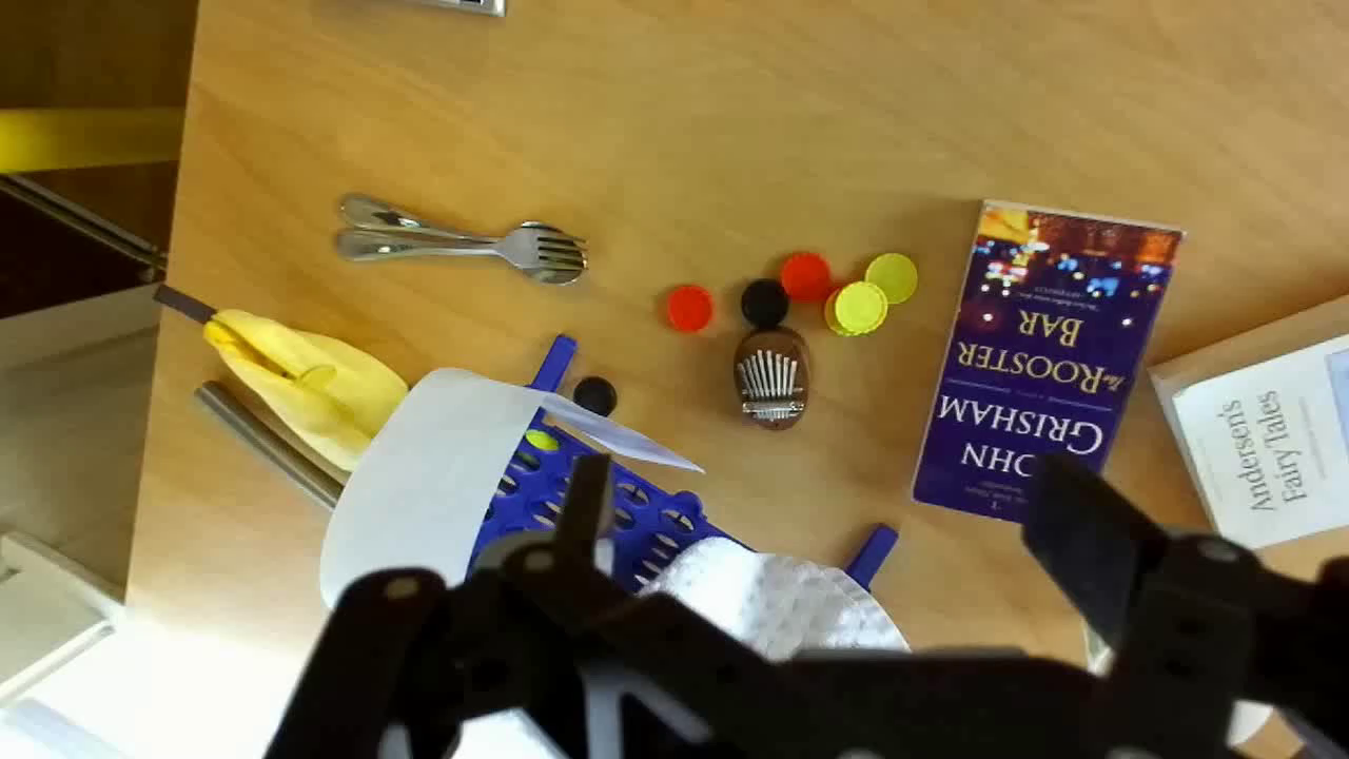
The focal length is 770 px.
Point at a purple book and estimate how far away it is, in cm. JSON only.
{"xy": [1042, 359], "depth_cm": 45.2}
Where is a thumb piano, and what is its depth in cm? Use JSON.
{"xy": [773, 376], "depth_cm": 49.7}
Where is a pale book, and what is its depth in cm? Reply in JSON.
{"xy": [1265, 431], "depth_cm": 43.4}
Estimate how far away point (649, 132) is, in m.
0.492
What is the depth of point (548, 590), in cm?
10.7
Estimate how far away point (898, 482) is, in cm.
52.8
